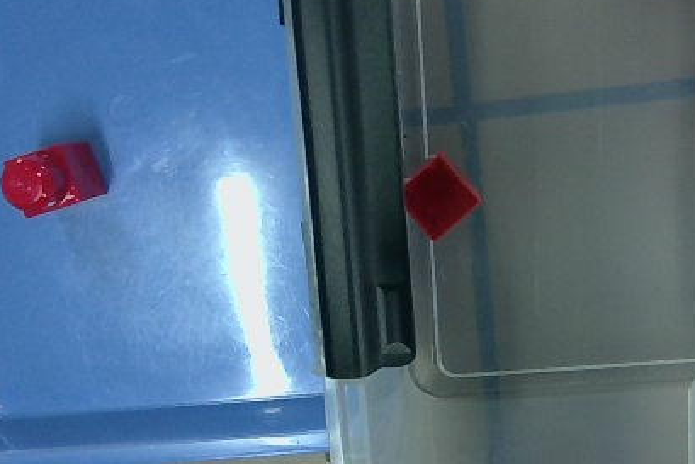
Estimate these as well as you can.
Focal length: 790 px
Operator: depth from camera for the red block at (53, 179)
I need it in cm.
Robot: Close to 39.1 centimetres.
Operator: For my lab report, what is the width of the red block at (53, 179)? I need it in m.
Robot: I'd say 0.030 metres.
